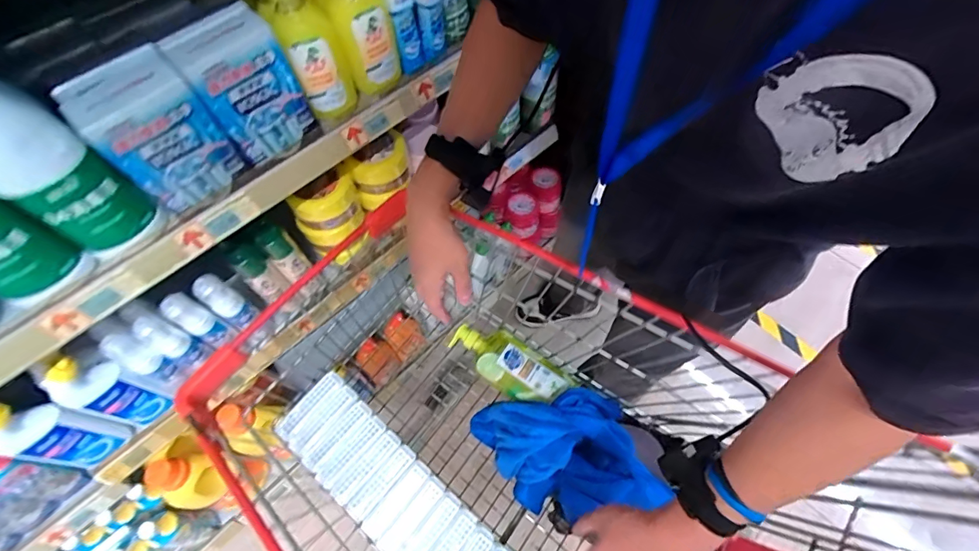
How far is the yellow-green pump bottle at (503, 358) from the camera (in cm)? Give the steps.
Endpoints: (456, 328), (554, 398)
Physical span ≈ 21.9 cm
Span in pixels = √((554 - 456)² + (398 - 328)²) = 120 px
Focal length ≈ 440 px
Distance = focal length × physical span / span in pixels = 440 × 21.9 / 120 = 80.3 cm
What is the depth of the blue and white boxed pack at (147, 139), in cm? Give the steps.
Endpoints: (93, 68), (206, 203)
Physical span ≈ 20.5 cm
Span in pixels = √((206 - 93)² + (203 - 68)²) = 176 px
Distance = focal length × physical span / span in pixels = 440 × 20.5 / 176 = 51.2 cm
